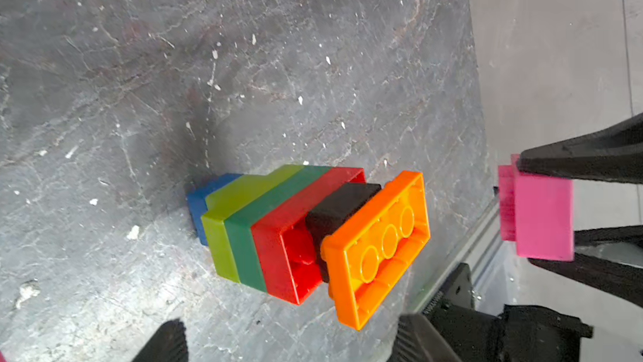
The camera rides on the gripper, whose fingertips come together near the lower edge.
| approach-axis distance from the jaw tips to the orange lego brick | 51 mm |
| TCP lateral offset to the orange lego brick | right by 31 mm |
